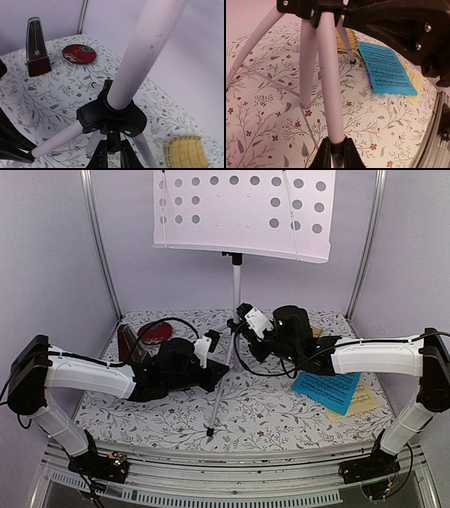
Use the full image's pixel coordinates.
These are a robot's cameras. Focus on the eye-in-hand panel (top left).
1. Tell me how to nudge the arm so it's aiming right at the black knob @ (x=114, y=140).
About 0.0 inches right and 0.5 inches up.
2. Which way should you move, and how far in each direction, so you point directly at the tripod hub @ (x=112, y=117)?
Roughly 0.1 inches left and 1.0 inches up.
